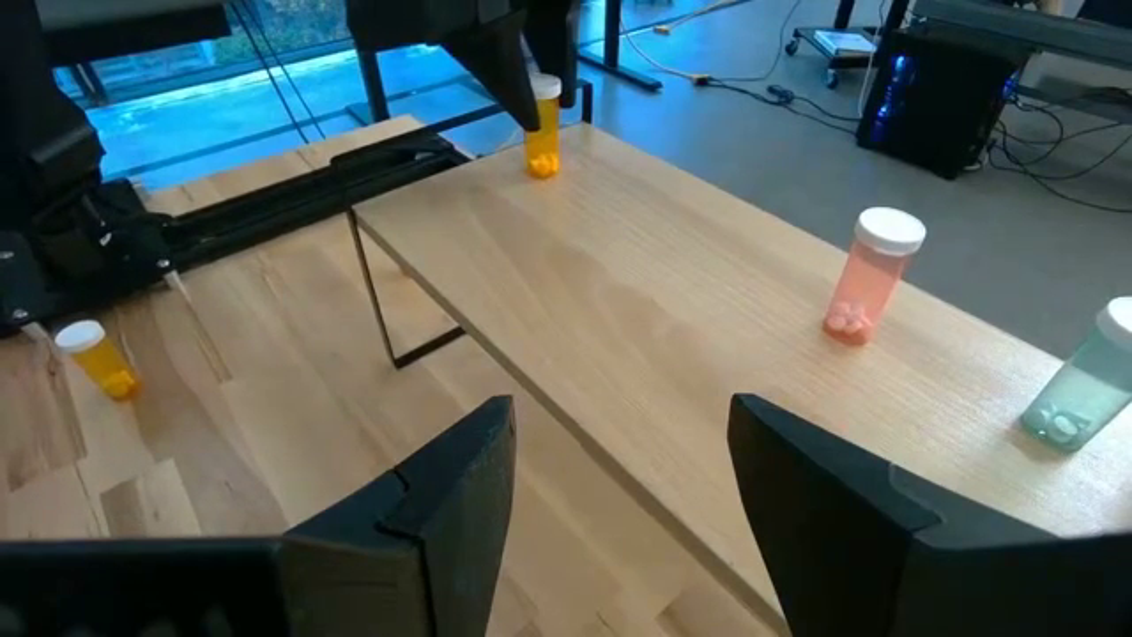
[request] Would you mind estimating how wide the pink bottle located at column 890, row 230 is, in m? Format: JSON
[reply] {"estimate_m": 0.023}
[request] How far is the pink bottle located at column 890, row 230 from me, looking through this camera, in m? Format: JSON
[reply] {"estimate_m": 0.239}
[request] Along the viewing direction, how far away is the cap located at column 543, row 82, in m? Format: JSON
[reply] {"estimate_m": 0.380}
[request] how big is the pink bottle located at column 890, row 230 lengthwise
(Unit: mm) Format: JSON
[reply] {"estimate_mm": 65}
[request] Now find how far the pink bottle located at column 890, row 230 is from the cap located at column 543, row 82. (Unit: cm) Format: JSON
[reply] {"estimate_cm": 24.1}
